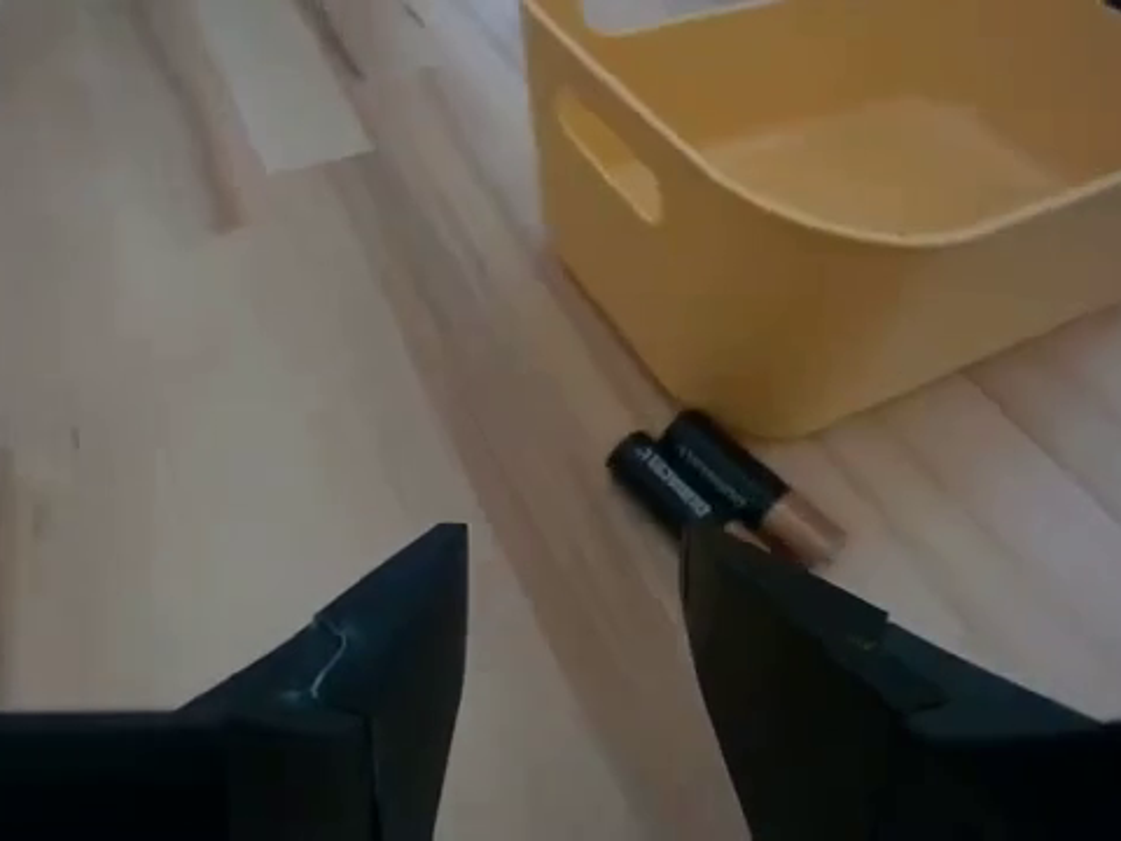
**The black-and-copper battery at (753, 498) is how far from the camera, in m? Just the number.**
0.177

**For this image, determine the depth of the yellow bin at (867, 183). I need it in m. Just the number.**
0.266

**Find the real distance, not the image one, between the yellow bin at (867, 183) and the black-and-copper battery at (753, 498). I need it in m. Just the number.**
0.153

